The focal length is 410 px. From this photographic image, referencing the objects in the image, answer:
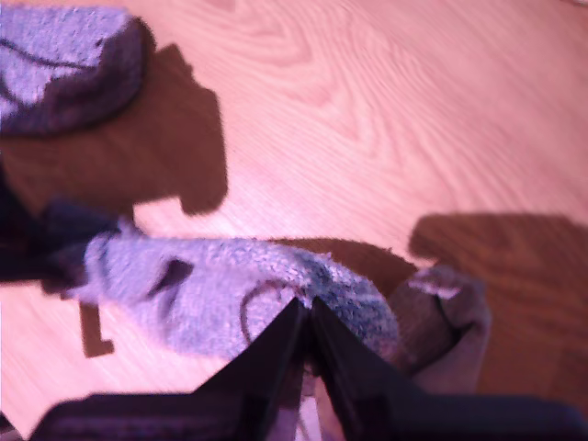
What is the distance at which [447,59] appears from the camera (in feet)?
0.840

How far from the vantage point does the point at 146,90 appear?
0.269 m

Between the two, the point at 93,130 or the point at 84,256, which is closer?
the point at 84,256

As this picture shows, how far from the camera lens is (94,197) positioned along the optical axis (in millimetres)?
263

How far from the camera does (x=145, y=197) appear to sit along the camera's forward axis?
261 mm

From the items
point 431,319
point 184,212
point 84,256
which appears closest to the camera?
point 431,319

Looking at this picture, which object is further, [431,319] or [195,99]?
[195,99]

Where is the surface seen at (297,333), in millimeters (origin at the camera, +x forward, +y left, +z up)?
(106, 1, -28)

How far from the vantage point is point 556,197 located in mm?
242

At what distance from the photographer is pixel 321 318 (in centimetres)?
11.3

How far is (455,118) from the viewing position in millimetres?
252

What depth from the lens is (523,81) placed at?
0.251 meters

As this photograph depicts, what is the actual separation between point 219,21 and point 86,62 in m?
0.085

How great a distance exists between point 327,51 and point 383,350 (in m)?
0.199

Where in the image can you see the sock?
[230,293]

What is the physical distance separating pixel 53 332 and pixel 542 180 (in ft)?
1.004

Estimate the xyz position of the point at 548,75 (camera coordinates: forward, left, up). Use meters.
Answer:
(0.250, -0.149, 0.088)

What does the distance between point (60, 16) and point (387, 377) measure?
28.0cm
